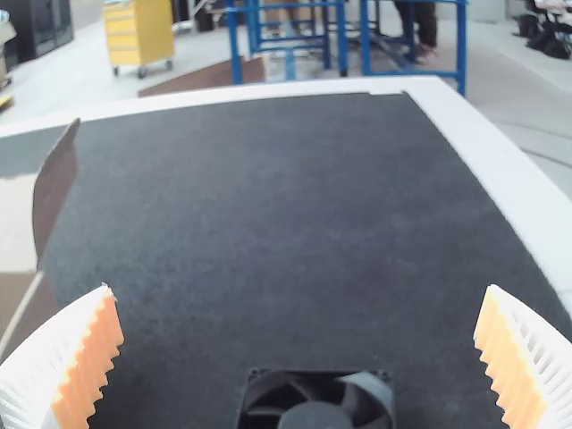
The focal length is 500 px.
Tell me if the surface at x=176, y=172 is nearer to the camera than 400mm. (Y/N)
N.

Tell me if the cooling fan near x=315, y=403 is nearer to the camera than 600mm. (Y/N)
Y.

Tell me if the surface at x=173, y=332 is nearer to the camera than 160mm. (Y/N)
N.

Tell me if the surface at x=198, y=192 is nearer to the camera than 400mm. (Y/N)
N.

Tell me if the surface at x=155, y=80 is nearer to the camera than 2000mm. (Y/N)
N.

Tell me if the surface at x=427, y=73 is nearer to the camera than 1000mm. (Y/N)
N.

